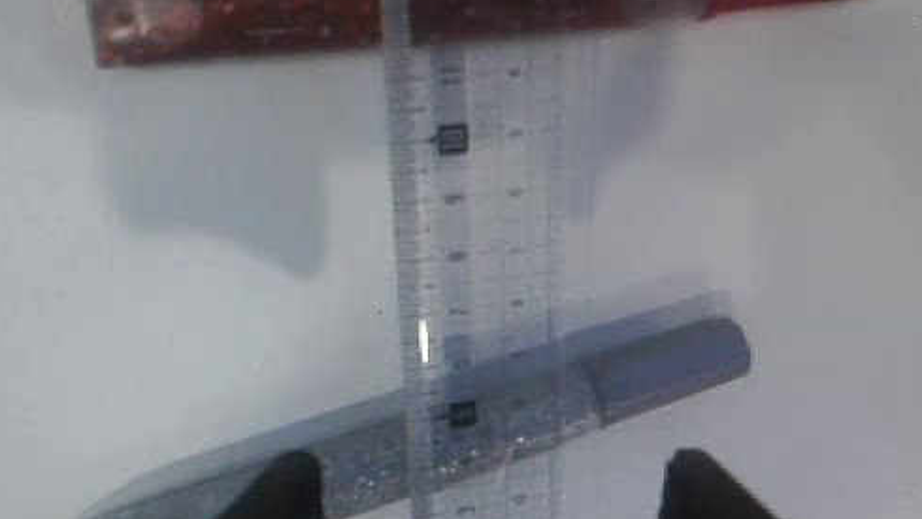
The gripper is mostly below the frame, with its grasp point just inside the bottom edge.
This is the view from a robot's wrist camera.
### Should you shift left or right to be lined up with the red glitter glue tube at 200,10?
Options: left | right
left

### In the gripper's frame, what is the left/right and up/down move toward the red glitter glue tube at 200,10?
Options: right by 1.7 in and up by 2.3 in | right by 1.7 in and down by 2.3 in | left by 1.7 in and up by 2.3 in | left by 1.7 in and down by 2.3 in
left by 1.7 in and up by 2.3 in

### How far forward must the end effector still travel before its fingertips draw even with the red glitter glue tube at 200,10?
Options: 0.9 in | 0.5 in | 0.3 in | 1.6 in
1.6 in

